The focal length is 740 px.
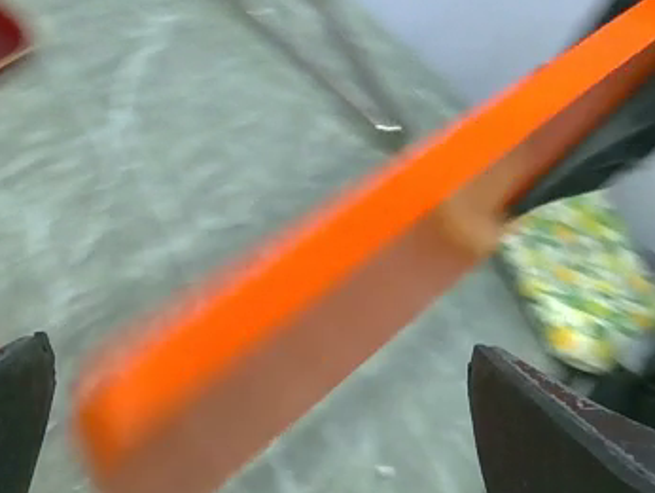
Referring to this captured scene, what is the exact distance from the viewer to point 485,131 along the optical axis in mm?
253

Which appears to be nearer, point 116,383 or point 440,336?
point 116,383

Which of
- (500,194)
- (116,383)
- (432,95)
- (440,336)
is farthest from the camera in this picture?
(432,95)

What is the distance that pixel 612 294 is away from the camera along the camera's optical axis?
731 millimetres

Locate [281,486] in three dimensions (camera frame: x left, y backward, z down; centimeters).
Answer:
(3.2, -50.8, 16.6)

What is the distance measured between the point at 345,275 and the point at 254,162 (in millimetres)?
463

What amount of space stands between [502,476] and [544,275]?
0.60 metres

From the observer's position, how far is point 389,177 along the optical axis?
234 millimetres

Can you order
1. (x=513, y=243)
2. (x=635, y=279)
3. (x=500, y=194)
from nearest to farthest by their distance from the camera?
1. (x=500, y=194)
2. (x=513, y=243)
3. (x=635, y=279)

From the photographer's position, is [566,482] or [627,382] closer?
[566,482]

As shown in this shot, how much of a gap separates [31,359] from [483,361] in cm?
8.4

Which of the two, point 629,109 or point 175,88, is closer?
point 629,109

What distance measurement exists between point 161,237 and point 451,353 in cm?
26.4

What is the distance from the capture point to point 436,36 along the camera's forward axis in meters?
0.88

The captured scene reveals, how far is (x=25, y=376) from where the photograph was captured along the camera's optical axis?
13.1 cm

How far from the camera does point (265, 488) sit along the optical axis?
0.50m

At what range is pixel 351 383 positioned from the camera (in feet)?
1.90

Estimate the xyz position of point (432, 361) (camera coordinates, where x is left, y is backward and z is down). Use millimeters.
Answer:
(-88, -628, 97)

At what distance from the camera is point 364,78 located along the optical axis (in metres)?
0.80

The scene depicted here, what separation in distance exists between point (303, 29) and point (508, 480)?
735 millimetres

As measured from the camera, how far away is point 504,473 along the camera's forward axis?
123 mm

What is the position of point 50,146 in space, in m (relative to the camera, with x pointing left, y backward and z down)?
(0.221, -0.580, -0.079)

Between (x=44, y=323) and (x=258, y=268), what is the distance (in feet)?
1.12
